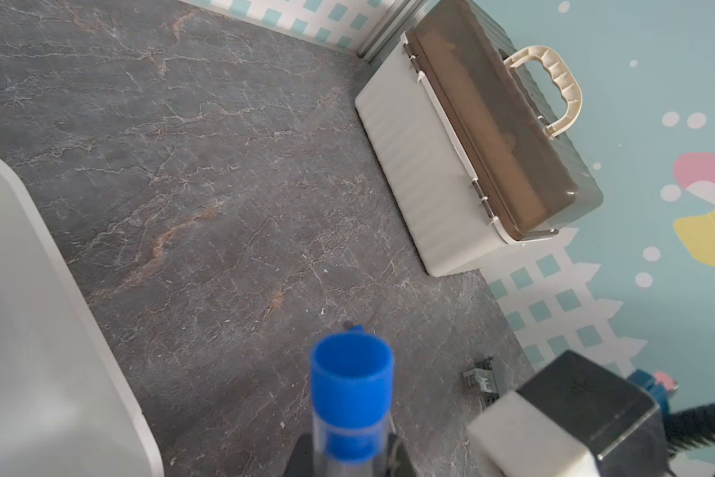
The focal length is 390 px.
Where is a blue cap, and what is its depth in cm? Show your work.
Position in the image: (353, 358)
Edge pixels: (311, 393), (391, 397)
Size in the image = √((391 − 311)² + (397 − 393)²) = 80 px
Actual size ≈ 1.4 cm
Distance = focal length × actual size ÷ size in the image = 390 × 1.4 ÷ 80 = 6.8 cm
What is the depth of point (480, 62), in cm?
49.1
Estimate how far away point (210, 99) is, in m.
0.43
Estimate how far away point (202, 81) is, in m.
0.43
